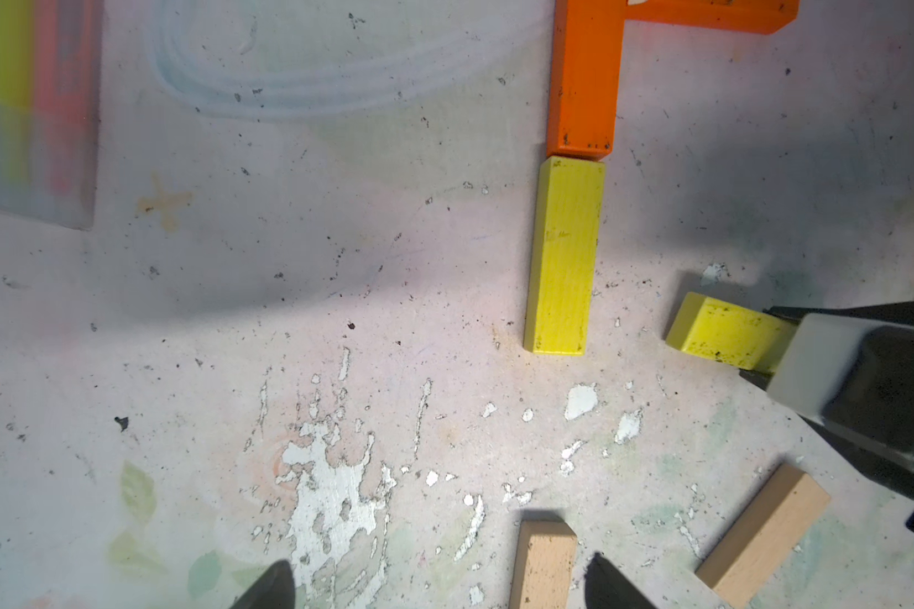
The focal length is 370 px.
remaining end effector advance to the yellow block at x=570, y=178, in cm? Digits only.
13.1
Hey, is the orange block at x=596, y=49 within 30 cm of your fingertips right now? (Y/N)
Y
For alignment with the yellow block at x=570, y=178, how should the TCP move sideways and vertically in the tool frame, in cm? Digits only. Use signs: + is right and down.
(6.2, -7.7)
